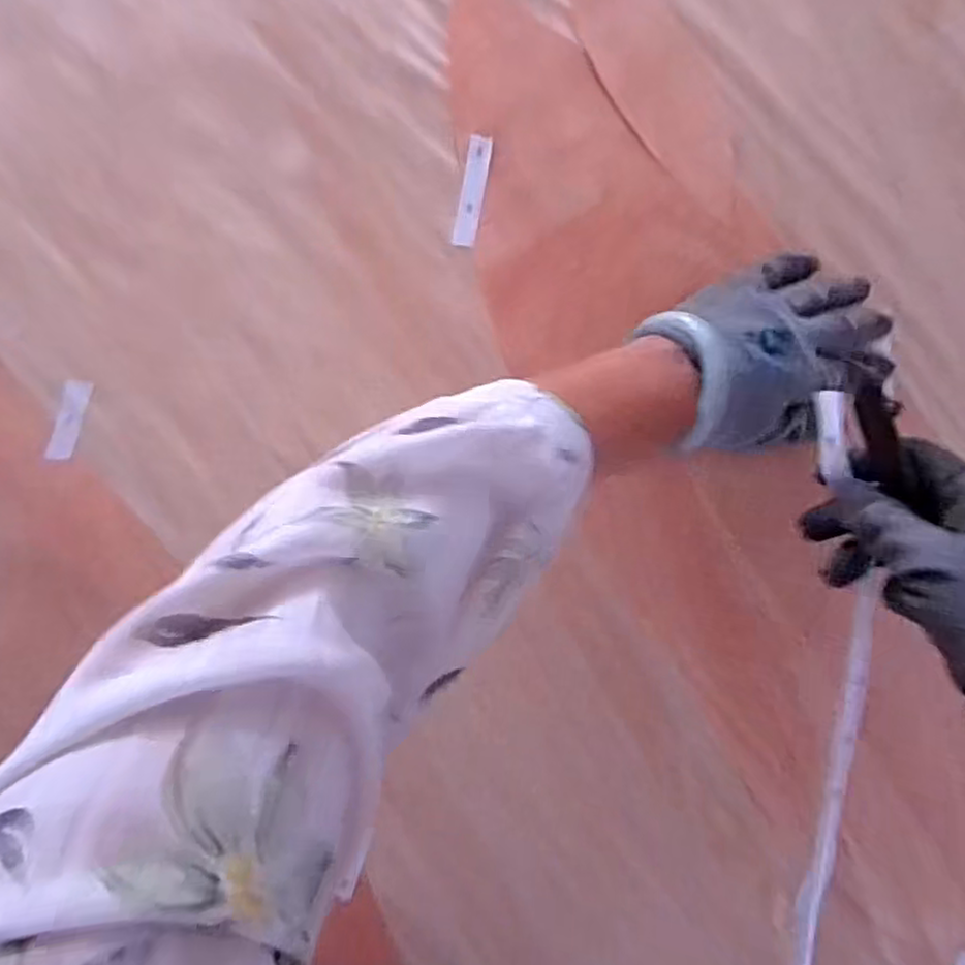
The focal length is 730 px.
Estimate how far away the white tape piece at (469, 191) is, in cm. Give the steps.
Edges: (483, 136), (462, 247)
Physical size ~ 6.6 cm
Apparent size = sqrt((483 - 462)**2 + (247 - 136)**2) = 113 px
Distance from the camera = focal length * physical size / apparent size = 730 * 6.6 / 113 = 42.6 cm
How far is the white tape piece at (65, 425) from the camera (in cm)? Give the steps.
Edges: (80, 380), (57, 461)
Physical size ~ 4.6 cm
Apparent size = sqrt((80 - 57)**2 + (461 - 380)**2) = 84 px
Distance from the camera = focal length * physical size / apparent size = 730 * 4.6 / 84 = 40.0 cm
